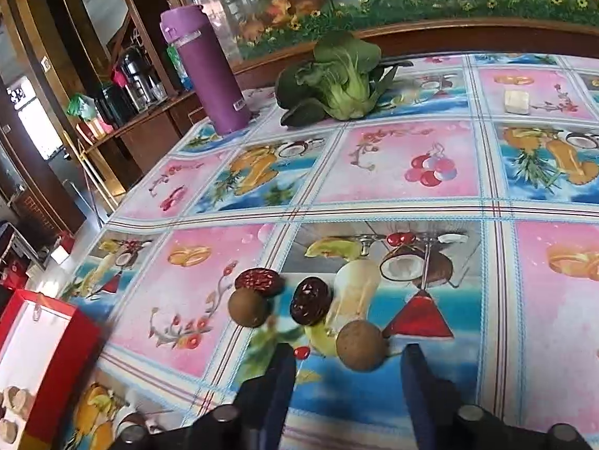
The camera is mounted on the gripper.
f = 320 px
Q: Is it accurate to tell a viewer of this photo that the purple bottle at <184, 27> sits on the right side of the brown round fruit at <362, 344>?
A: no
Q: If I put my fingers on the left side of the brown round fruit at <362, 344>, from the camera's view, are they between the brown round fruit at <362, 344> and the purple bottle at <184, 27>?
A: yes
